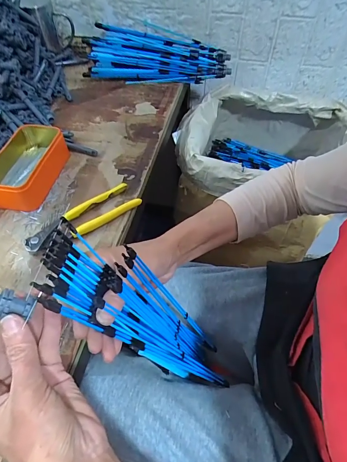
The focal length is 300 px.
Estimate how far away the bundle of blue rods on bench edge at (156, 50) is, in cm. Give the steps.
Edges: (88, 54), (230, 56)
True size across the view ≈ 31.8 cm
Apparent size = sqrt((230 - 88)^2 + (56 - 54)^2) = 142 px
Depth = focal length * true size / apparent size = 300 * 31.8 / 142 = 67.2 cm
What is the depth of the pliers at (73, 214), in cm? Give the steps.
Edges: (24, 245), (126, 188)
True size across the view ≈ 16.6 cm
Apparent size = sqrt((126 - 24)^2 + (245 - 188)^2) = 117 px
Depth = focal length * true size / apparent size = 300 * 16.6 / 117 = 42.6 cm
